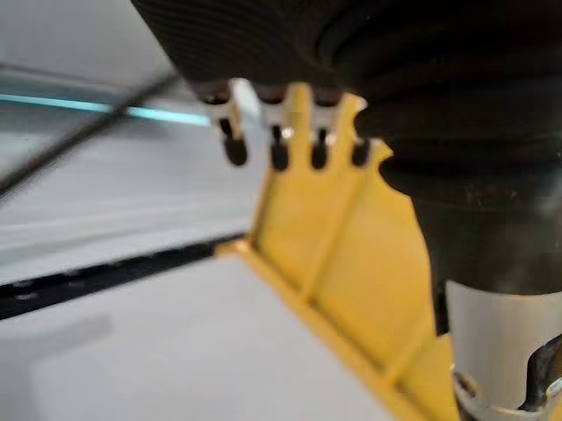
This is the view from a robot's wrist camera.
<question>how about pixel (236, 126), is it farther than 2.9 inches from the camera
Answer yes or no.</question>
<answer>Yes.</answer>
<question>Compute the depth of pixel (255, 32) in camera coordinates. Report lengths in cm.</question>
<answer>7 centimeters.</answer>
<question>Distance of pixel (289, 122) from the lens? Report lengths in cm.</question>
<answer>13 centimeters.</answer>
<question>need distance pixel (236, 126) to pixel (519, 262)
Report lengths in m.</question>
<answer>0.14 meters.</answer>
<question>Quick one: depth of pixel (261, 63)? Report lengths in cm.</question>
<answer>8 centimeters.</answer>
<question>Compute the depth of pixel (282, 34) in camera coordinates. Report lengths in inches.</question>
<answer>3 inches.</answer>
